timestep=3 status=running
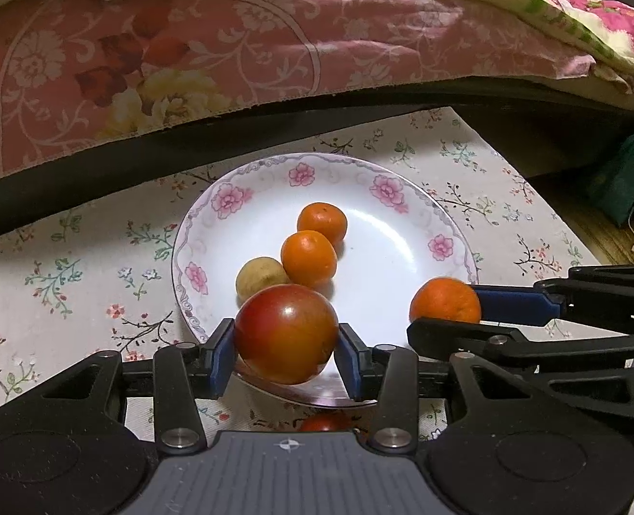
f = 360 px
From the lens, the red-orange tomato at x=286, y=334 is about 12.8 cm away.
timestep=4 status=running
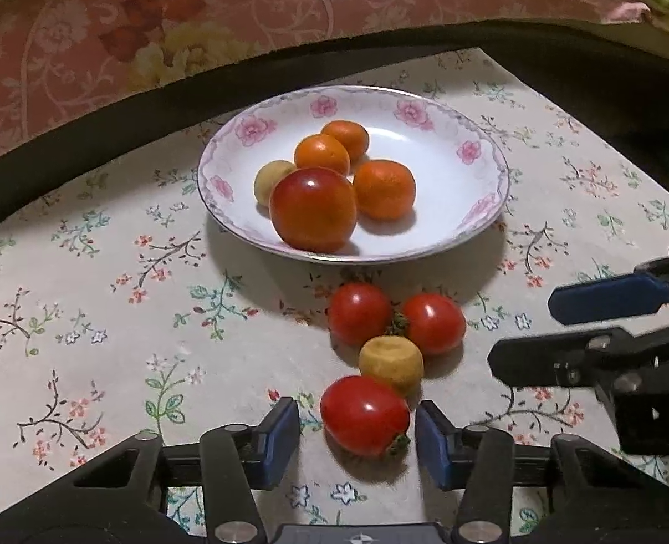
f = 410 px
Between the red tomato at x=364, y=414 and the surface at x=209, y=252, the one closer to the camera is the red tomato at x=364, y=414.
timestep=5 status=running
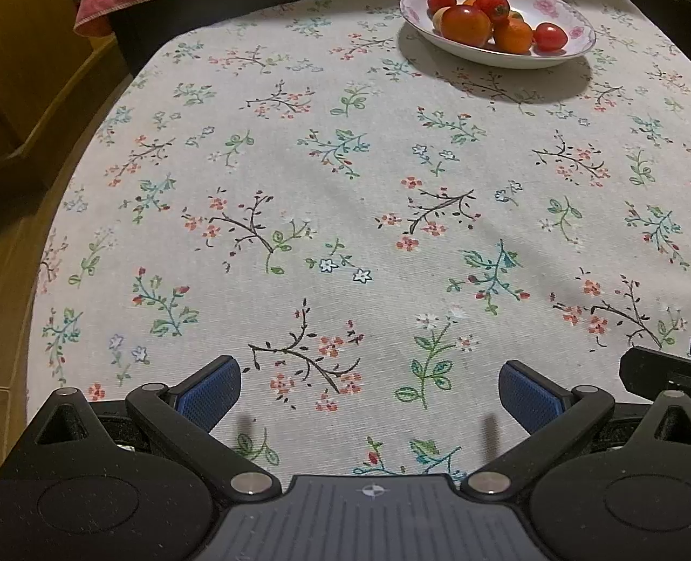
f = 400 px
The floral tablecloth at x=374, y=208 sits 22.4 cm from the camera.
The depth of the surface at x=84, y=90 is 70.1 cm.
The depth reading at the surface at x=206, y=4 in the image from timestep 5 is 36.4 cm.
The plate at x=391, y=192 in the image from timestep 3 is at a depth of 26.0 cm.
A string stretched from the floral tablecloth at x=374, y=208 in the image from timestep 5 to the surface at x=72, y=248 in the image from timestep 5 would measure 20.7 cm.
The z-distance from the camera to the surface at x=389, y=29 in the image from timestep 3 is 26.0 cm.
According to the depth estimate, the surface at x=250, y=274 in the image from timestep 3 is 19.5 cm from the camera.
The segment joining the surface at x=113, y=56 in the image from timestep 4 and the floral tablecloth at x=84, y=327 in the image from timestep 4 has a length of 19.1 cm.
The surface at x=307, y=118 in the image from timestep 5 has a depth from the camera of 27.1 cm.
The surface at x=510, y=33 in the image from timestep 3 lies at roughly 32.1 cm from the camera.
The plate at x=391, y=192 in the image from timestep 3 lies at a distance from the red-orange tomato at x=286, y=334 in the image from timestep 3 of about 16.5 cm.
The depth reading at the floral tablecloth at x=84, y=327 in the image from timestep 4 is 19.2 cm.
